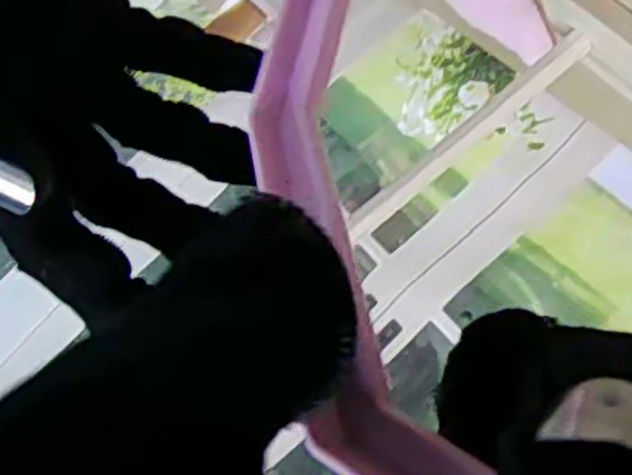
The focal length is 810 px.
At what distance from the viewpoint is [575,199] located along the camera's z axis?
0.669 m

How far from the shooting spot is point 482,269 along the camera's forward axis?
678 mm

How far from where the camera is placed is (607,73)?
1.410 feet

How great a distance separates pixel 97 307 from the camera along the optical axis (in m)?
0.254

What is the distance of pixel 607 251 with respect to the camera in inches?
24.75

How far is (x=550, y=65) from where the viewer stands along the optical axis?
17.59 inches

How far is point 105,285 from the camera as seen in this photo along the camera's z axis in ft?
0.834

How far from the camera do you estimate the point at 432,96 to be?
78.2 cm

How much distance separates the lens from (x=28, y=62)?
10.90 inches
